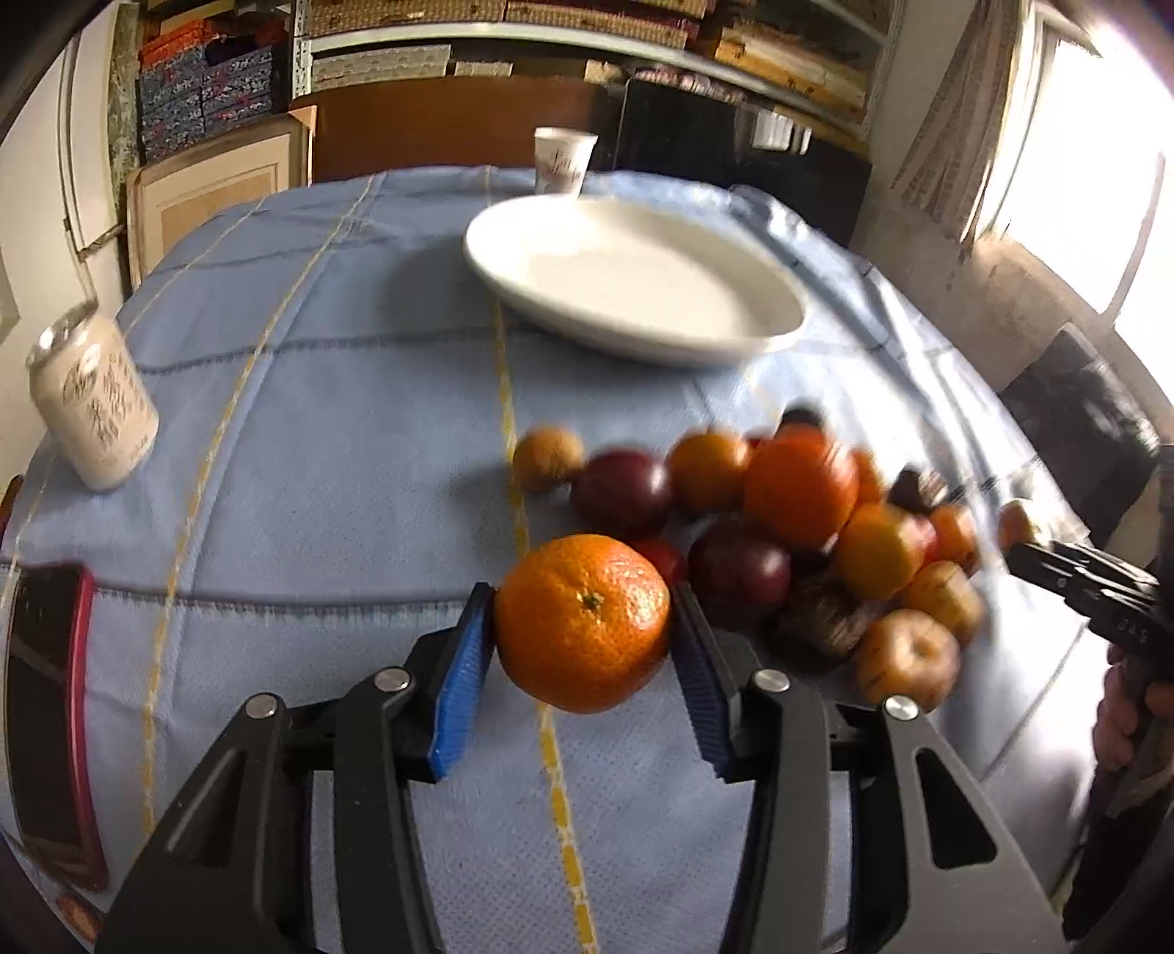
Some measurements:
(1) Suppose a cable pulls the brown fruit at <907, 654> and the paper cup toward the lens at the same speed. Does the paper cup arrive first?
Solution: No
(2) Answer true or false: the brown fruit at <907, 654> is to the left of the orange at <580, 614>.
Solution: False
(3) Which way would a fan aimed from the brown fruit at <907, 654> at the paper cup push the air, right or left as seen by the camera?
Solution: Left
(4) A gripper starting at the camera moves straight at a fixed speed. Which of the paper cup or the orange at <580, 614> takes more time to reach?
Solution: The paper cup
